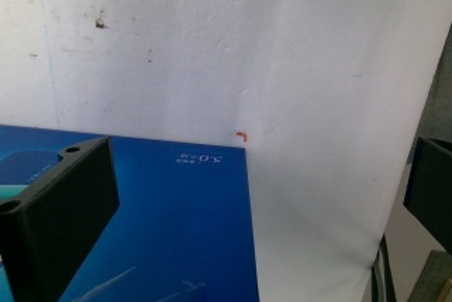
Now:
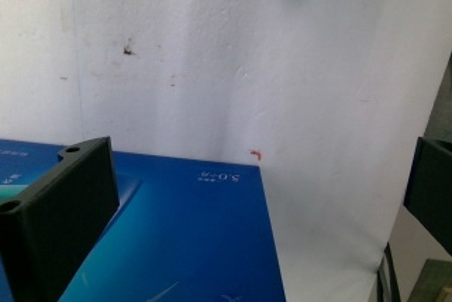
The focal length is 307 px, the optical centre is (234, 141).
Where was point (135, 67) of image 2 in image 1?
[109, 41]
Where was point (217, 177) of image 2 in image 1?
[197, 158]
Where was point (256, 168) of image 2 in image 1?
[242, 150]
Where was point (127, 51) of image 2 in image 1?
[99, 24]
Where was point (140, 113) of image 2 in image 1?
[116, 92]
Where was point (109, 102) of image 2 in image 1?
[82, 80]
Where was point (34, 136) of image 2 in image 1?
[6, 118]
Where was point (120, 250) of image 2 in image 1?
hidden
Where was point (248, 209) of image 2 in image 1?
[227, 191]
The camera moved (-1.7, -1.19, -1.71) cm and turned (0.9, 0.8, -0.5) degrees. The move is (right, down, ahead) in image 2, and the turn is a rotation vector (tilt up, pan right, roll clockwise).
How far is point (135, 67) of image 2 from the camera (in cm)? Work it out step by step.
Same point in image 1: (109, 41)
Lens distortion: small
Corrected for the turn = (109, 41) rotated by (-0.9, -0.8, 0.5) degrees = (105, 45)
Disparity in x = 105 − 135 = -30 px
Pixels from centre = 105 − 234 = -129 px
Depth = (focal length × move right − pixels from centre × move ahead) ÷ disparity = (307 × (-1.7) − (-129) × (-1.71)) ÷ (-30) = (-521.9 − 220.59) ÷ (-30) = -742.49 ÷ (-30) = 24.7 cm
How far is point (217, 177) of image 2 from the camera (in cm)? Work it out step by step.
Same point in image 1: (197, 158)
Lens distortion: small
Corrected for the turn = (197, 158) rotated by (-0.9, -0.8, 0.5) degrees = (192, 163)
Disparity in x = 192 − 217 = -25 px
Pixels from centre = 192 − 234 = -42 px
Depth = (focal length × move right − pixels from centre × move ahead) ÷ disparity = (307 × (-1.7) − (-42) × (-1.71)) ÷ (-25) = (-521.9 − 71.82) ÷ (-25) = -593.72 ÷ (-25) = 23.7 cm
